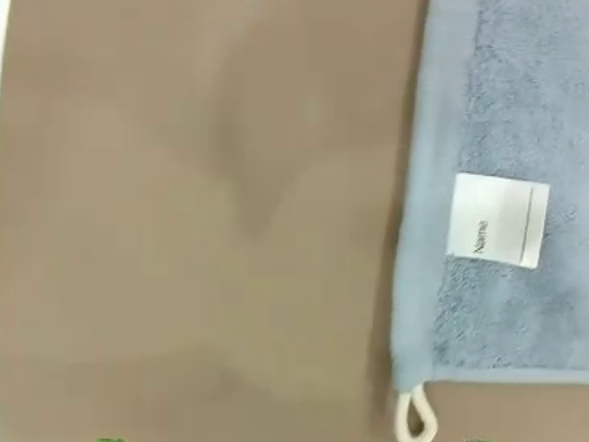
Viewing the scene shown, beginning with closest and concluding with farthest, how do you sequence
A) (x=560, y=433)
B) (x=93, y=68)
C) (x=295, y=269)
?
1. (x=93, y=68)
2. (x=295, y=269)
3. (x=560, y=433)

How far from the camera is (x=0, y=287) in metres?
0.201

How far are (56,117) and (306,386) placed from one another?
13.7cm

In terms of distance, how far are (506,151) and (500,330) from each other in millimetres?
71

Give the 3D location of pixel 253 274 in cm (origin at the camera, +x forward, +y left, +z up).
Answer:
(20.8, 1.5, -1.9)

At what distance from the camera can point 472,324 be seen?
0.711 feet

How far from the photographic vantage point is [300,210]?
205 mm

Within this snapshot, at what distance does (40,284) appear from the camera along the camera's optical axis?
202 millimetres

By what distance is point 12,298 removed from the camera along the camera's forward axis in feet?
0.664

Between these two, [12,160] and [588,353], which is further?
[588,353]

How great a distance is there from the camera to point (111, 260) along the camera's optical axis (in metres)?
0.203

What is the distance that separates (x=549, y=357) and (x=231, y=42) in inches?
6.95

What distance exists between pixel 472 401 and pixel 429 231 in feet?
0.252

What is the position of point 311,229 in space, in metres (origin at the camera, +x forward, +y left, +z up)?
(0.206, -0.006, -0.003)

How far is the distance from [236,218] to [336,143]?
44 millimetres

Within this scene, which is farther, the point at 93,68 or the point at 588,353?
the point at 588,353

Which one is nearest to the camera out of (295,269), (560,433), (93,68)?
(93,68)

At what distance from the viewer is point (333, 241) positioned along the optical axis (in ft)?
0.681

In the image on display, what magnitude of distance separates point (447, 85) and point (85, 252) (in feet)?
0.466

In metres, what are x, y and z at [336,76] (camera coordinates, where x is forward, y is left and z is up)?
(0.196, -0.014, 0.050)

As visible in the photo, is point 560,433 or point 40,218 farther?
point 560,433

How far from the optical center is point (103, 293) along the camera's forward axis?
8.06 inches

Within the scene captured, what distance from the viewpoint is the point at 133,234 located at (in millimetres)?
202
